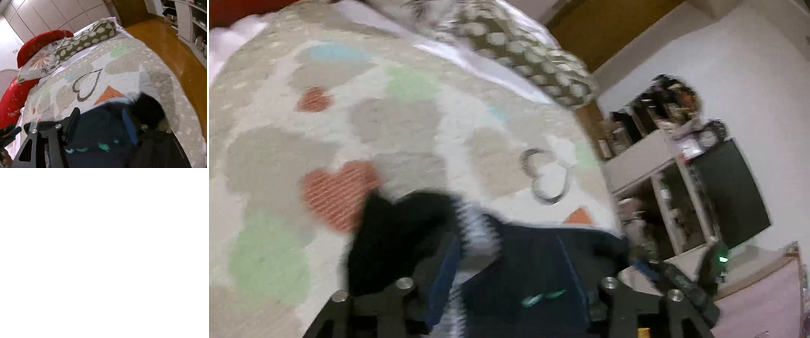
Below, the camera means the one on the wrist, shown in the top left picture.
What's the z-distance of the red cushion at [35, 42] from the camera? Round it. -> 20 inches
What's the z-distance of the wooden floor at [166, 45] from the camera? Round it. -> 38 inches
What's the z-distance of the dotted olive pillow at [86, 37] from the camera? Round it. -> 17 inches
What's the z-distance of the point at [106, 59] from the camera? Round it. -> 13 inches
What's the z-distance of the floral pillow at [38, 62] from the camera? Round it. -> 20 inches
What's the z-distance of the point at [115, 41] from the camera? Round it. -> 15 inches
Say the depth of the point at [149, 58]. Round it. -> 10 inches
